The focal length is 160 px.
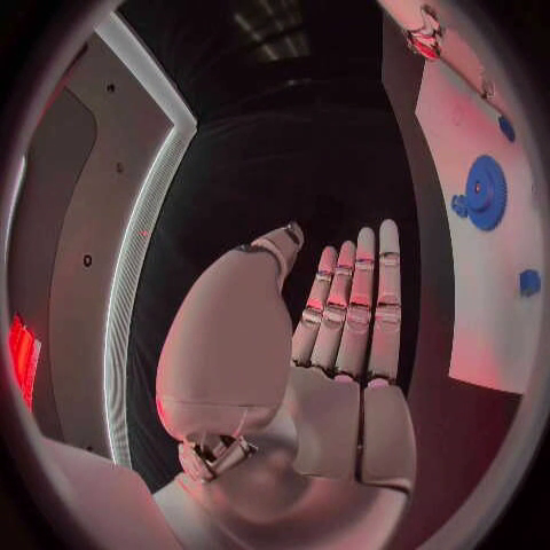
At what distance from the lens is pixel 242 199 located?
2.263 feet

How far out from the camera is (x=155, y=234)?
946 millimetres

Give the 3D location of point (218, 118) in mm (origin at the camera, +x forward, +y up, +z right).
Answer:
(1110, 1182, -562)

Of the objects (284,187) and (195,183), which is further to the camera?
(195,183)

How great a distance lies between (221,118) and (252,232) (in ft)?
3.79

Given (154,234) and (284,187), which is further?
(154,234)

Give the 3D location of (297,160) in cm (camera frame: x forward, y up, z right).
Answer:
(63.6, 42.0, 8.8)

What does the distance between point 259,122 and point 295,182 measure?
56.9cm

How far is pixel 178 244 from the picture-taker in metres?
0.79

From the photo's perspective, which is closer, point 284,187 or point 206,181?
point 284,187

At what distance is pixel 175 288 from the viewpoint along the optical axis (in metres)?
0.71

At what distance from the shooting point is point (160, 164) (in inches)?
36.93

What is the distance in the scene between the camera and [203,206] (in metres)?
0.79

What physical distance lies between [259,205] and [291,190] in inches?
5.77

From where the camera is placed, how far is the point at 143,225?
913mm

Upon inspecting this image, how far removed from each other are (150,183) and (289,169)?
1.12 meters

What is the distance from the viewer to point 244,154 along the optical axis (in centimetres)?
78.2

